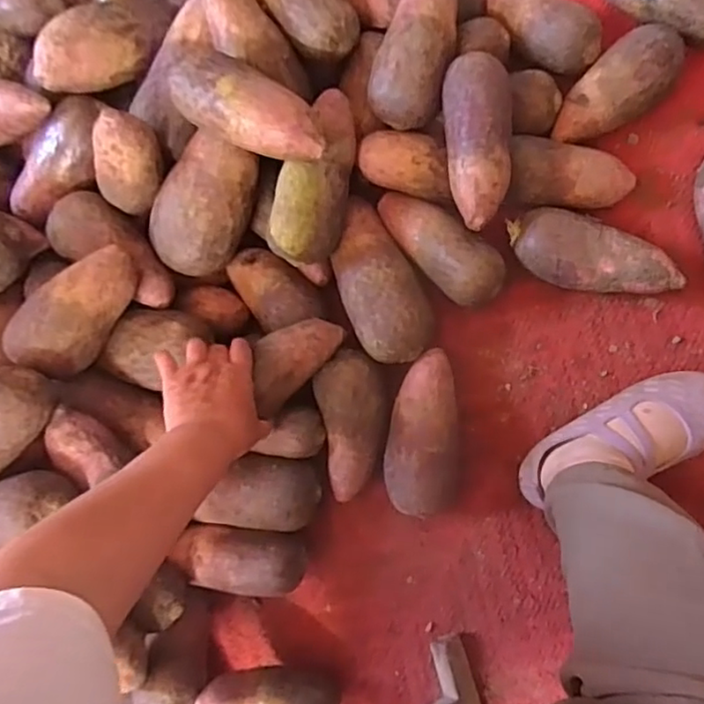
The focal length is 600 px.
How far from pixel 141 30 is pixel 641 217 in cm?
56.0

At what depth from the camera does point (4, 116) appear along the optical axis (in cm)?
66.8

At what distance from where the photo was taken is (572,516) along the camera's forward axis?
44.2 centimetres

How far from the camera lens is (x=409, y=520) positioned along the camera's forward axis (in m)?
0.678

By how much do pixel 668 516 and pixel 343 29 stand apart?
542 mm

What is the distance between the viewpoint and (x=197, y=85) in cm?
56.5

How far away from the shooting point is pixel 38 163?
693mm

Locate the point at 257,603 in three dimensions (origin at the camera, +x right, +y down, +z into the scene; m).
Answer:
(-0.100, 0.290, 0.716)

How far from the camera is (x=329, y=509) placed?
2.289ft

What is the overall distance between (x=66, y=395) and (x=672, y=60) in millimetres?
682

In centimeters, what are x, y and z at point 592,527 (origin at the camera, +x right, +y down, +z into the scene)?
(17.3, 12.5, 40.5)

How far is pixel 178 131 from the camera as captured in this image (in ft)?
2.159

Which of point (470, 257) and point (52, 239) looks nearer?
point (470, 257)

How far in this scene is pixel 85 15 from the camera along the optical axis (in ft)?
2.123

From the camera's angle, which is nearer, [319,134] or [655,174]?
[319,134]

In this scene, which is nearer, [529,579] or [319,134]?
[319,134]

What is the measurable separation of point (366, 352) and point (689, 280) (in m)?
0.359

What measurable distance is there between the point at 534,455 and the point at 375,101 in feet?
1.283

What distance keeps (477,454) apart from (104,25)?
57.5cm

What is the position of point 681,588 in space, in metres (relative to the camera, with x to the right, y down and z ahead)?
(0.182, 0.130, 0.304)

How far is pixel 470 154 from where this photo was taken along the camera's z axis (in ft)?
1.866
